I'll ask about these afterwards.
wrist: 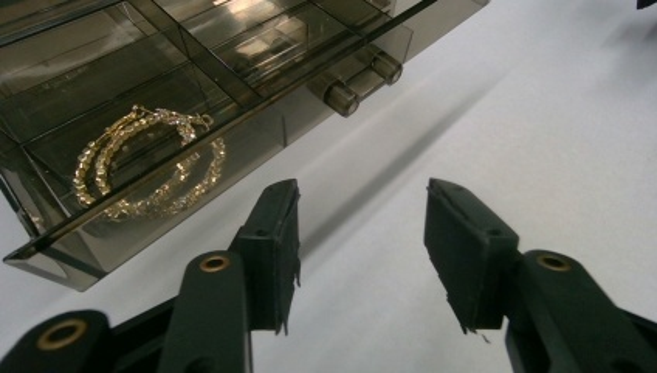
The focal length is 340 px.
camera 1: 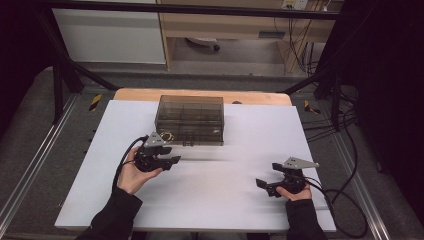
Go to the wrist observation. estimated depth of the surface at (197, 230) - 18 cm
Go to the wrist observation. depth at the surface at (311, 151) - 21 cm
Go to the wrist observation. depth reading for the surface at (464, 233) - 8 cm
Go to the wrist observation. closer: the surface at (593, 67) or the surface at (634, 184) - the surface at (634, 184)
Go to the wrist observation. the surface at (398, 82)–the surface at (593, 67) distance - 16 cm
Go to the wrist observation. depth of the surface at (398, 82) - 25 cm
